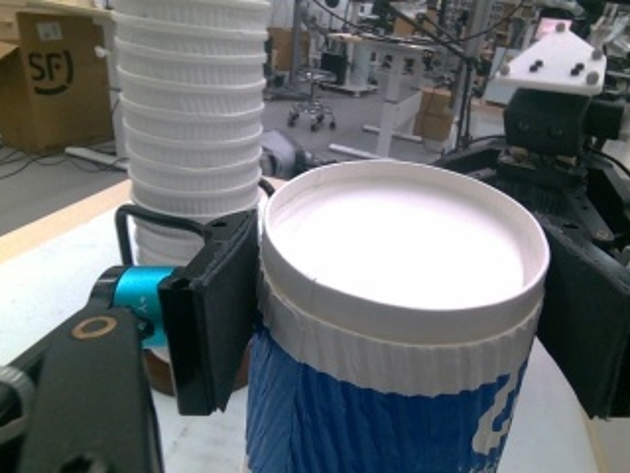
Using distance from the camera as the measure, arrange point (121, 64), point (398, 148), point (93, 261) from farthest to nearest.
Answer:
point (398, 148) → point (93, 261) → point (121, 64)

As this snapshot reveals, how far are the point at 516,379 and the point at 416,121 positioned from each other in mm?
3530

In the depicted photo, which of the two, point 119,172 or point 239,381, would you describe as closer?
point 239,381

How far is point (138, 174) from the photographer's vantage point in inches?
9.72

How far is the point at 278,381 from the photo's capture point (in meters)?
0.087

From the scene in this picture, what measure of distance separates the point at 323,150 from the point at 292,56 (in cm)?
175.6

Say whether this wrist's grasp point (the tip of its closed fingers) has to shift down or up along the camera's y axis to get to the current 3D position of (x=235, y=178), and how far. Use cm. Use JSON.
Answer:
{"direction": "up", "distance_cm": 4.0}

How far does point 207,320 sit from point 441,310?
0.040 meters

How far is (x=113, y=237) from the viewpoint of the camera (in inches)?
18.48

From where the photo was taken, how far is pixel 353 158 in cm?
281.8

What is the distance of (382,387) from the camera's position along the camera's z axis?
74mm

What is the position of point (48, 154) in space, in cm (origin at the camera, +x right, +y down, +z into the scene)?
(-135.5, -41.8, 227.7)

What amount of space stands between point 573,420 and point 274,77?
4.363m

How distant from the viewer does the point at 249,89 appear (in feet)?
0.764

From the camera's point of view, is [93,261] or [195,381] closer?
[195,381]

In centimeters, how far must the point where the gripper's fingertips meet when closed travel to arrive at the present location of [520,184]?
16.1

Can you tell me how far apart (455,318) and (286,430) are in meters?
0.042

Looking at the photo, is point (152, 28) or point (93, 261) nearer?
point (152, 28)

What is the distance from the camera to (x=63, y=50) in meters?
2.154

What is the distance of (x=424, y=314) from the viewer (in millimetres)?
69

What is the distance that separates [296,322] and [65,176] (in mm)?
2320

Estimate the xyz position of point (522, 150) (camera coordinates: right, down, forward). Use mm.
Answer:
(120, -49, 236)

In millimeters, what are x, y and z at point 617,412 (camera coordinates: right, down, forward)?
(55, 32, 73)

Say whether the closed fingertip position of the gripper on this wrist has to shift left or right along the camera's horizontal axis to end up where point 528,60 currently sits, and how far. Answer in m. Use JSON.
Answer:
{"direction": "right", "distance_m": 0.097}

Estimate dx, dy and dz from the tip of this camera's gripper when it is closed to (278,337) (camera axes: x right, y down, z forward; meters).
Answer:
(-0.027, 0.014, -0.027)

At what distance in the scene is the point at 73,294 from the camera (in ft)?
1.247

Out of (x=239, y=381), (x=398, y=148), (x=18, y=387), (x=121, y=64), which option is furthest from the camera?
(x=398, y=148)
